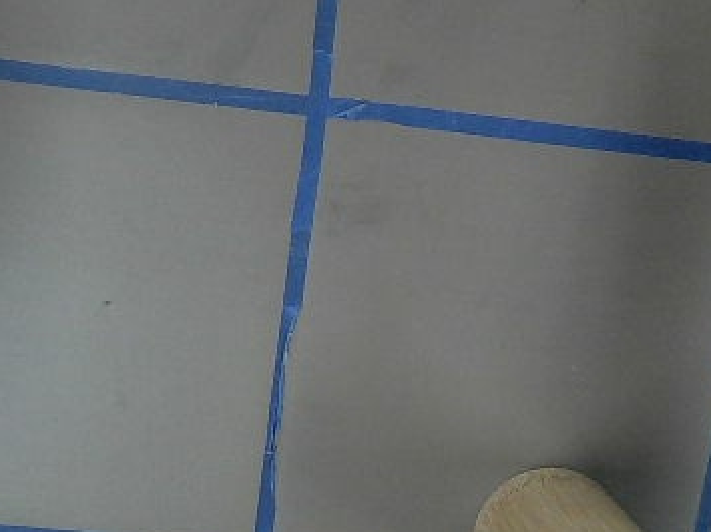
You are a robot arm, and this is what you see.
What is the depth value of pixel [587, 354]?
A) 32.3 cm
B) 48.8 cm
C) 21.3 cm
D) 14.1 cm
B
How far is pixel [587, 354] to pixel [274, 195]?
A) 11.2 cm
B) 29.7 cm
C) 18.3 cm
D) 6.9 cm
C
depth from camera for pixel [133, 249]
A) 46.0 cm
B) 130.5 cm
C) 77.5 cm
D) 219.7 cm
A
